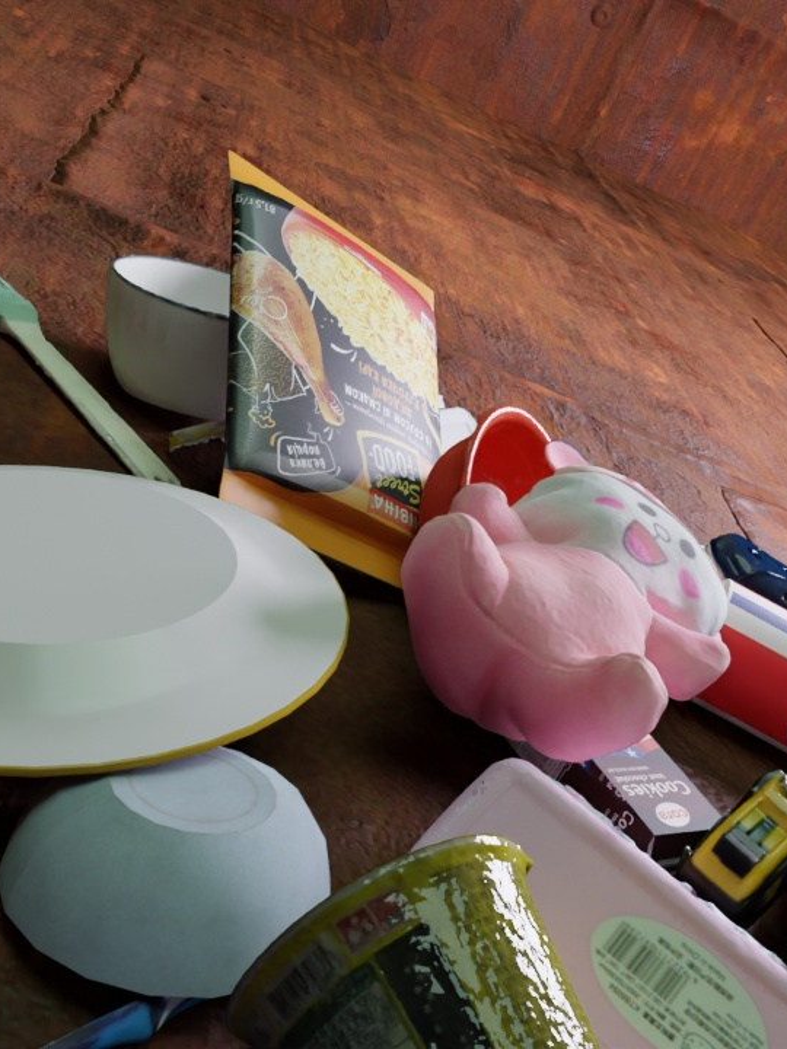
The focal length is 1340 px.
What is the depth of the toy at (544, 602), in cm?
61.7
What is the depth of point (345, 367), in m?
0.695
